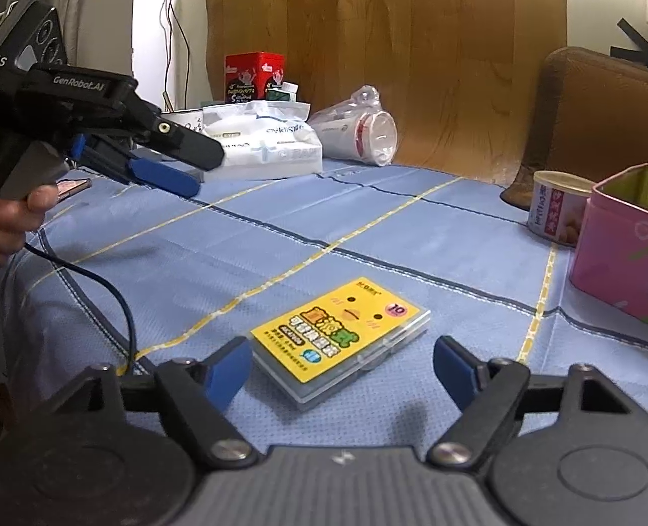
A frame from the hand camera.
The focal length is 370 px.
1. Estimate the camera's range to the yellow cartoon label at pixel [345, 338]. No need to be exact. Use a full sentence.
In camera coordinates, the yellow cartoon label at pixel [345, 338] has a depth of 18 cm.
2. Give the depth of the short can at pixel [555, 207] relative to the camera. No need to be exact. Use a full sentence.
Measured from the camera, the short can at pixel [555, 207] is 29 cm away.
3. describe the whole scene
A table covered with a blue cloth with yellow and dark lines, with a small clear case with a yellow cartoon label lying between the gripper jaws. Behind it are a white soft pack, a red box and cups in a plastic bag, with a short can and a pink container on the right. A hand is next to a second gripper, marked GenRobot, on the left.
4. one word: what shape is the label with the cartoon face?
rectangular
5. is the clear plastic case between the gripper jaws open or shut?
The case is shut.
